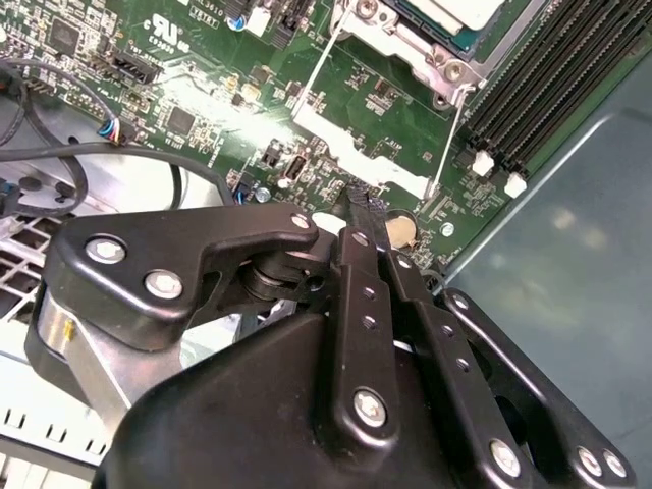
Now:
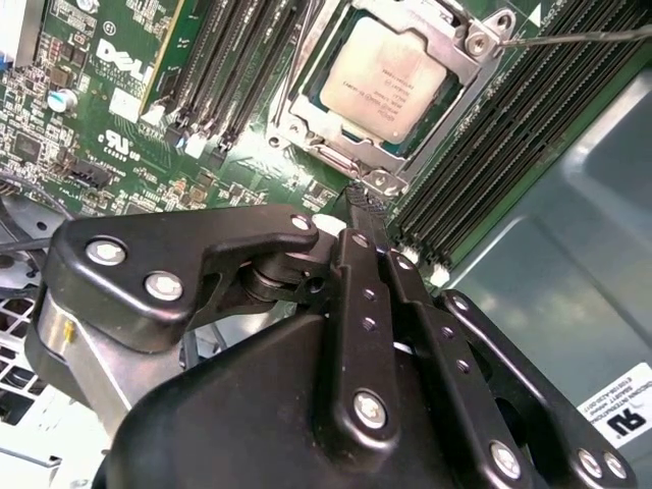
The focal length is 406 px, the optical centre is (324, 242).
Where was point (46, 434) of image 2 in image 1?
hidden
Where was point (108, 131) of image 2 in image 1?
[155, 16]
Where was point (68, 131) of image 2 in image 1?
[111, 16]
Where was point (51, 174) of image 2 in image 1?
[89, 70]
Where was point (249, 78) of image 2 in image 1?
out of view
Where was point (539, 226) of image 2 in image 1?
[635, 118]
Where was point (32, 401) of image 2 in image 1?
hidden
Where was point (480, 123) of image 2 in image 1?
[570, 4]
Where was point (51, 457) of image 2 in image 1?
hidden
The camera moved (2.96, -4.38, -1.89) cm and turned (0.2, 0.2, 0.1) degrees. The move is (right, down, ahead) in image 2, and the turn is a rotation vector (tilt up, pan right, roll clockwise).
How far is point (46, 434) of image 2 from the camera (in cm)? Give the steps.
Match in image 1: hidden, so can't triangulate
Depth by eye ≈ 19.0 cm
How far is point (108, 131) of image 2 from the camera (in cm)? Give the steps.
Match in image 1: (155, 16)
Lens distortion: small
Without the rotation = (155, 16) rotated by (-0.2, -0.2, -0.1) degrees = (153, 18)
Disparity in y = 18 - 131 = -113 px
Pixels from centre = 18 - 242 = -224 px
Depth = (focal length · move down - pixels from centre · move ahead) / disparity = (406 · (-4.38) - (-224) · (-1.89)) / (-113) = (-1778.28 - 423.36) / (-113) = -2201.64 / (-113) = 19.5 cm
